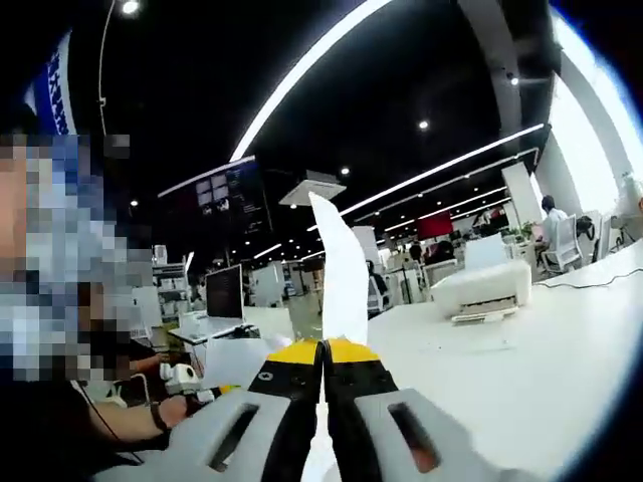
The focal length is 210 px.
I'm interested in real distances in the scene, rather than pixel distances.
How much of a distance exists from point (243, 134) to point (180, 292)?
12.039 feet

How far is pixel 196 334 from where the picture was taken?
2.099 ft

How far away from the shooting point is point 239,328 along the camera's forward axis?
0.731 m

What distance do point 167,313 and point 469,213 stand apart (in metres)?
8.015

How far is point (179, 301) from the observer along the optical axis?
3690mm

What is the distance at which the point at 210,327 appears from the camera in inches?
28.73

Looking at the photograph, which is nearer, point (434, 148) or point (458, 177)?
point (434, 148)

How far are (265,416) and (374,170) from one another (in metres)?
4.096

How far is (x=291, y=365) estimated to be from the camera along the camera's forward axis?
0.261 ft

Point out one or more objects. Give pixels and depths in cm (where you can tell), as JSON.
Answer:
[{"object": "white printer", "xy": [482, 291], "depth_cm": 61.5}, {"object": "table", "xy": [522, 372]}, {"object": "monitor", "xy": [223, 291], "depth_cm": 87.1}]

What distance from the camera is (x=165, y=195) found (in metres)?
0.848

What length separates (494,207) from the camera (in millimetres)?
4506

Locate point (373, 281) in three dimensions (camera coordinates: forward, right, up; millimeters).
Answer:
(3048, 761, -558)

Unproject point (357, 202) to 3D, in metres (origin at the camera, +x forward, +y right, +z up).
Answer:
(4.825, 0.820, 0.974)

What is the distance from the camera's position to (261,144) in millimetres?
2548

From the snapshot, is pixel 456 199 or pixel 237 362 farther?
pixel 456 199

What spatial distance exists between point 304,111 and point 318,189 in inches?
58.87

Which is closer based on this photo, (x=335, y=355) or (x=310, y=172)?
(x=335, y=355)
